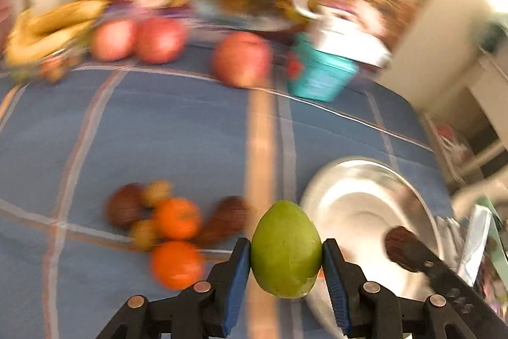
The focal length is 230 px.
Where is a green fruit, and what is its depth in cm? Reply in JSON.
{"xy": [287, 255], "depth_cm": 10.1}
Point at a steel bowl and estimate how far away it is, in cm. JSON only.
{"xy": [354, 200], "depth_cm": 27.0}
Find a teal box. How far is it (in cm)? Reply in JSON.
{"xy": [317, 76], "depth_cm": 28.5}
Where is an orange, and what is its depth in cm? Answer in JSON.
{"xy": [176, 261], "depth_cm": 14.2}
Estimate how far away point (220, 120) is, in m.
0.241
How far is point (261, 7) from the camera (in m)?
0.260
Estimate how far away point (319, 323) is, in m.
0.187
